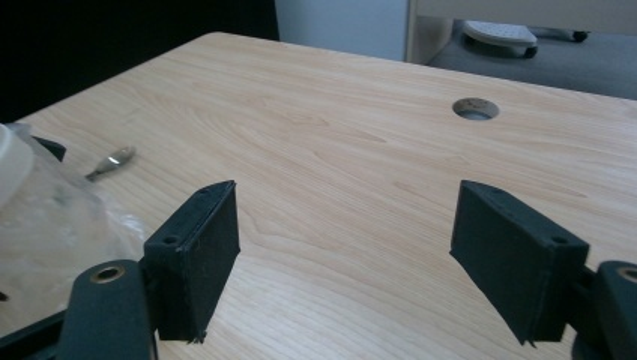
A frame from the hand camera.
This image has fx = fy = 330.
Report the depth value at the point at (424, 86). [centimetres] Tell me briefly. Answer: The point at (424, 86) is at a depth of 41.0 centimetres.
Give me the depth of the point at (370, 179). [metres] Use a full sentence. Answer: Measured from the camera, the point at (370, 179) is 0.298 metres away.
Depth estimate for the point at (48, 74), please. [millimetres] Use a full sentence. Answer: The distance between the lens and the point at (48, 74) is 1056 millimetres.
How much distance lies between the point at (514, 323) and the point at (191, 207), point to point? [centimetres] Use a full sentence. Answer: The distance of the point at (514, 323) from the point at (191, 207) is about 8.2 centimetres.
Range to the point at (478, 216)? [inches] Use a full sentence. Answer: From the lens, the point at (478, 216) is about 3.4 inches away.
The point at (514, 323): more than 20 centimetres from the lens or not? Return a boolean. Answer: False
